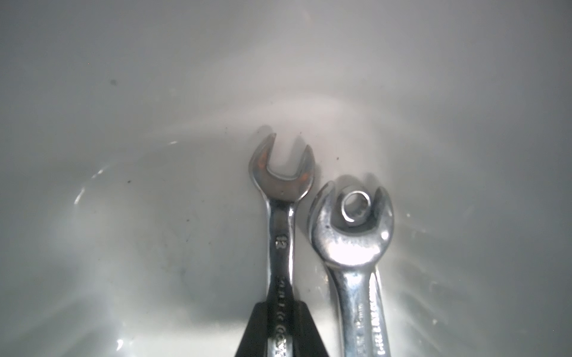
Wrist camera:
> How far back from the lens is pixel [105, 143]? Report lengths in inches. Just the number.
3.2
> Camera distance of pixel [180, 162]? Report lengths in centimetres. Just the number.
8.3
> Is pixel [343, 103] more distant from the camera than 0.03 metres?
Yes.
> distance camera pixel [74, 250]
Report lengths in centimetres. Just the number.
8.9
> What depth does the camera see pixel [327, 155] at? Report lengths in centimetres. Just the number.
8.3
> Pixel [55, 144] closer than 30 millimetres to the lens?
No.
